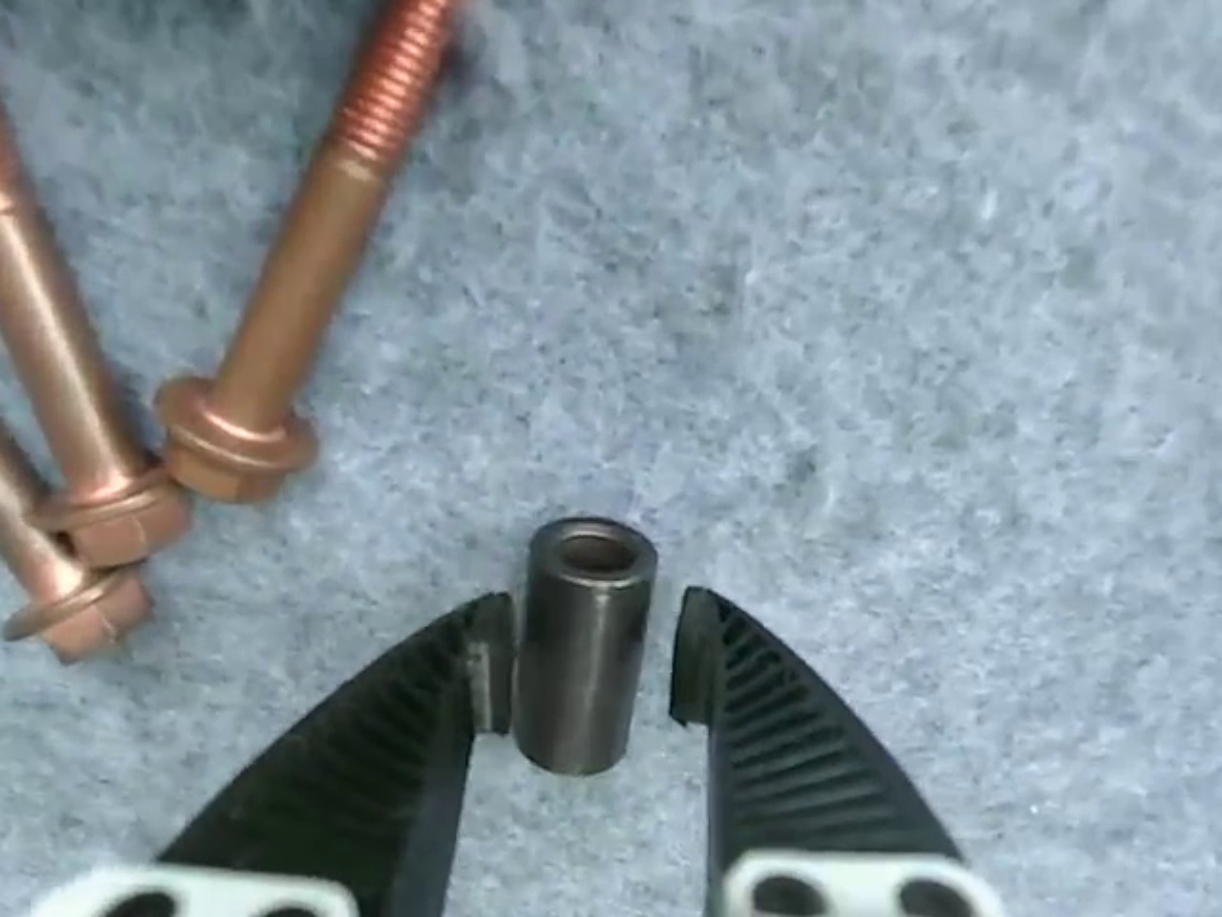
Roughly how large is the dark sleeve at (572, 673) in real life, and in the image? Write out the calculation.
True span ≈ 3.4 cm
Edge pixels: (557, 772), (598, 519)
Apparent span = √((598 − 557)² + (772 − 519)²) = 256 px
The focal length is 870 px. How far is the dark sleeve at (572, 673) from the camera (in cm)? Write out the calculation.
Depth = focal length × true span ÷ apparent span = 870 × 3.4 ÷ 256 = 11.6 cm
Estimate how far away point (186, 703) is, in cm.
14.1
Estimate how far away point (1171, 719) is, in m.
0.14
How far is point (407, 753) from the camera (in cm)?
9.2
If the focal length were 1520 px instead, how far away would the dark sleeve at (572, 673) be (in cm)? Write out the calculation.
Depth = focal length × true span ÷ apparent span = 1520 × 3.4 ÷ 256 = 20.2 cm
